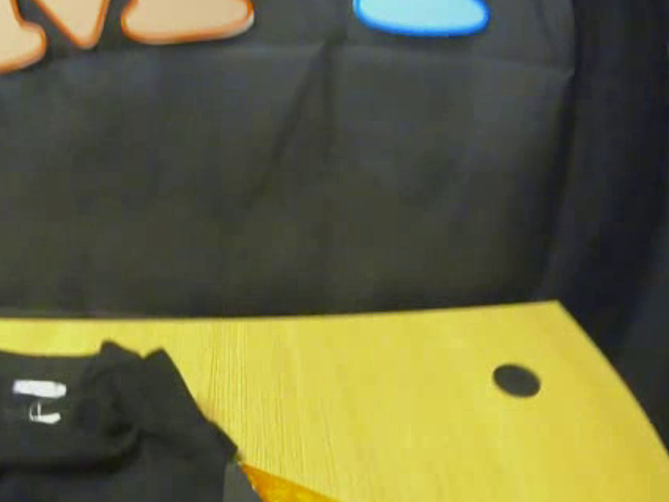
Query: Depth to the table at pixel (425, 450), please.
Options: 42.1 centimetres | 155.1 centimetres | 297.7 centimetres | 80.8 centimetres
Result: 42.1 centimetres
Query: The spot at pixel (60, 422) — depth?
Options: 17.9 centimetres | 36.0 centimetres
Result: 36.0 centimetres
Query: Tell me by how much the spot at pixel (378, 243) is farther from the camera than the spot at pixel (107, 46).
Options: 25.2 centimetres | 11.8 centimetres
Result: 11.8 centimetres
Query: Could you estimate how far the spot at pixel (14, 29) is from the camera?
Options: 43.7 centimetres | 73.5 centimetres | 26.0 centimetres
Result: 43.7 centimetres
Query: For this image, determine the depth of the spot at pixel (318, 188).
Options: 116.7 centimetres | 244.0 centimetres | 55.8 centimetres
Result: 55.8 centimetres
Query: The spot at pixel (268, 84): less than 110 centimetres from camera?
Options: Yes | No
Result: Yes
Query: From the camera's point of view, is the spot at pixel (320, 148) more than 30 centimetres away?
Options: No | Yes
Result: Yes
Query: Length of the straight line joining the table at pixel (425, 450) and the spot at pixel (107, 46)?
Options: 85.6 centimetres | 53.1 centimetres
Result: 53.1 centimetres
